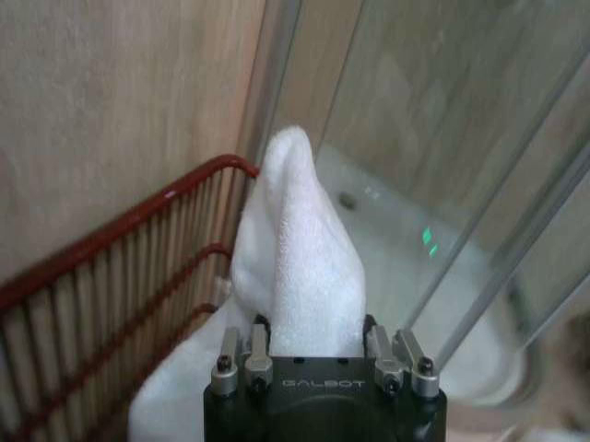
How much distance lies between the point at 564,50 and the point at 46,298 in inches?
23.10

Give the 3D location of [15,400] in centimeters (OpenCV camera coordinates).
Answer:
(-26.4, 12.1, 27.7)

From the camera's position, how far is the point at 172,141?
1.194ft

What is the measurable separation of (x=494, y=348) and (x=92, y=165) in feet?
3.158

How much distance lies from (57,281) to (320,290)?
0.265 meters

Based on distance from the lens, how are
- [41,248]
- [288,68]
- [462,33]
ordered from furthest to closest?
[288,68] > [462,33] > [41,248]

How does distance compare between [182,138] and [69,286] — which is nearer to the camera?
[69,286]

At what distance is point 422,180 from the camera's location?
0.449m

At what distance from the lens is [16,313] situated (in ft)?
0.842

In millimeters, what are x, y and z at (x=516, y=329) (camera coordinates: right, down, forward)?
(644, 232, 891)

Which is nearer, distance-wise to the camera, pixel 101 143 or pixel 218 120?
pixel 101 143

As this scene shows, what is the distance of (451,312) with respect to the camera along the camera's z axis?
0.502 meters

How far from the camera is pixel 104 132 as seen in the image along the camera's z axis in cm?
27.1

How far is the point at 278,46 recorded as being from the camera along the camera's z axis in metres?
0.438

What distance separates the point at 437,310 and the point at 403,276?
0.236 ft

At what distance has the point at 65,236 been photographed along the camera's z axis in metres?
0.280

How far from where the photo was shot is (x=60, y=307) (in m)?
0.292

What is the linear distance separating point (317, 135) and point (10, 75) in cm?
36.1

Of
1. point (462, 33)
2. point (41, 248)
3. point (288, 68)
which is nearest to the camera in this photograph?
point (41, 248)

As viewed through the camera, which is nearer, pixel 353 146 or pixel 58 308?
pixel 58 308

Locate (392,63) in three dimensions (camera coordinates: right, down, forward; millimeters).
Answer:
(127, -167, 414)

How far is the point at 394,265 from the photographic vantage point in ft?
1.655

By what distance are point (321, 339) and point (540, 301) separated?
38.91 inches
